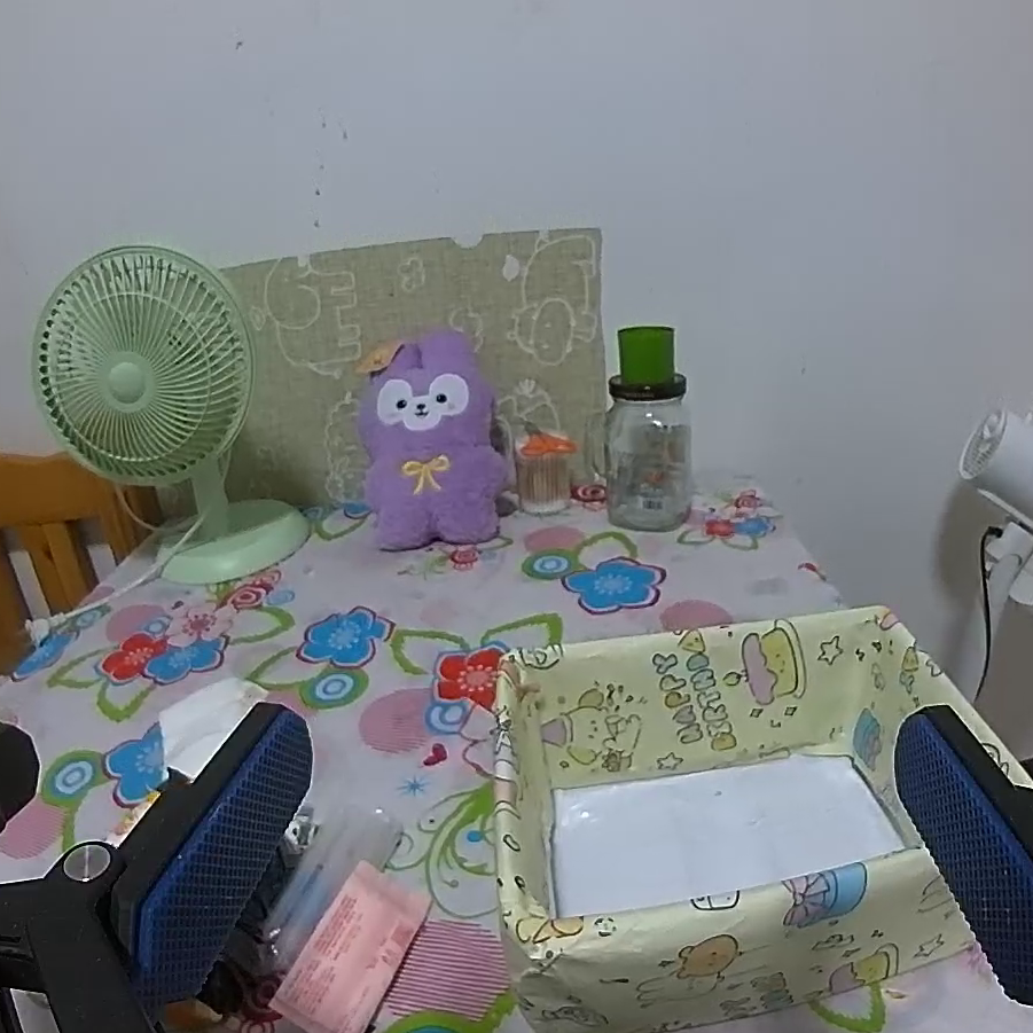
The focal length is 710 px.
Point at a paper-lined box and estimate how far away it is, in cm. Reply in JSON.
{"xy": [722, 957], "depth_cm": 19.0}
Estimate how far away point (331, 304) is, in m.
0.699
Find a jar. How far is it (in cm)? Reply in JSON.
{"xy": [648, 470], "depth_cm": 64.8}
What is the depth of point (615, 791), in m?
0.344
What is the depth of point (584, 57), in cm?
62.5
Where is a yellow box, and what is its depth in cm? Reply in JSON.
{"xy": [722, 803], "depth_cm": 33.7}
